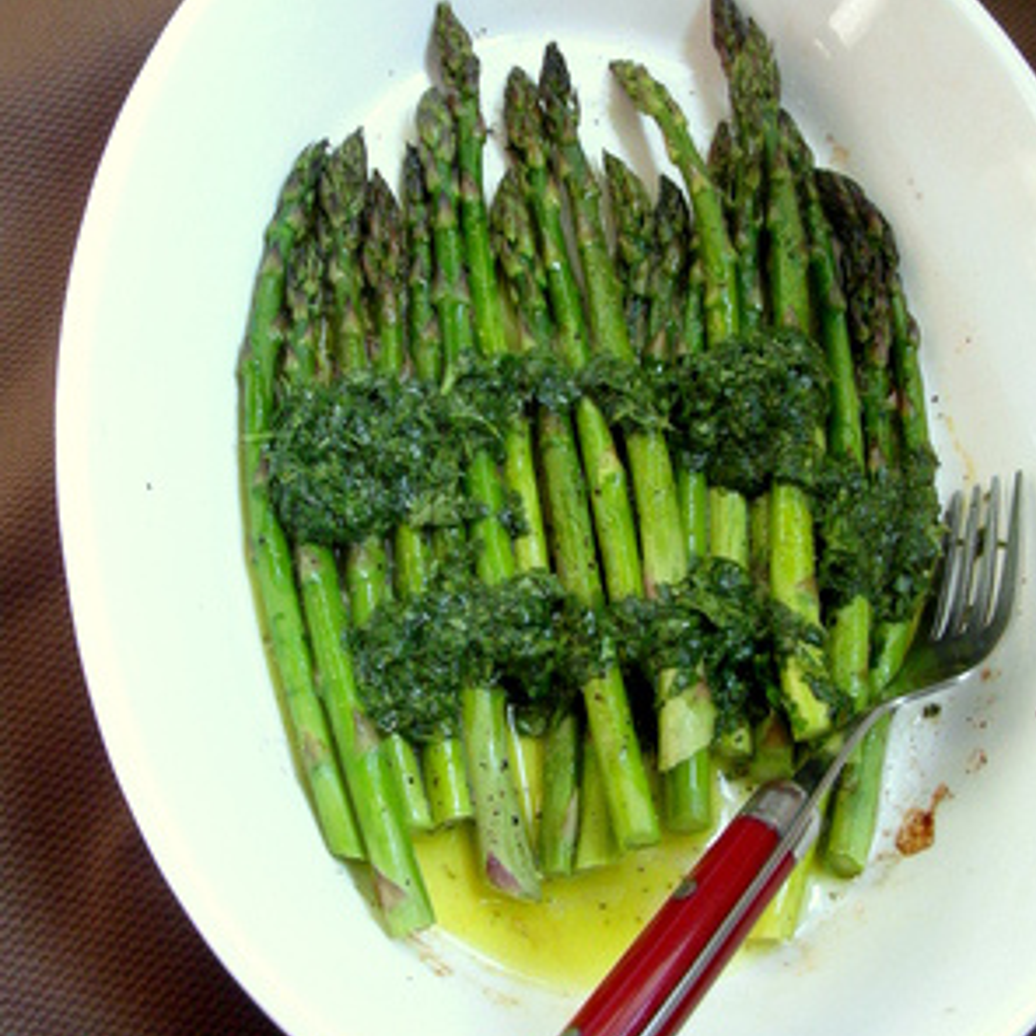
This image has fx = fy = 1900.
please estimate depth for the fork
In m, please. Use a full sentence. The z-distance from the camera to the fork is 0.342 meters.
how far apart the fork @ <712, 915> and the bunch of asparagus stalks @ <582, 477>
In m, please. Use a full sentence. From the fork @ <712, 915> to the bunch of asparagus stalks @ <582, 477> it is 0.116 meters.
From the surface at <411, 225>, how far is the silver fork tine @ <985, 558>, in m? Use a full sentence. distance from the surface at <411, 225> to the silver fork tine @ <985, 558> is roughly 0.155 meters
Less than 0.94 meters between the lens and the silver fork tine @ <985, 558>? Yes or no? yes
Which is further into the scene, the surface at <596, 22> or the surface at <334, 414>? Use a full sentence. Of the surface at <596, 22> and the surface at <334, 414>, the more distant from the viewpoint is the surface at <596, 22>.
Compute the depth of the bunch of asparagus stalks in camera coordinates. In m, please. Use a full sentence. Along the camera's viewing axis, the bunch of asparagus stalks is 0.427 meters out.
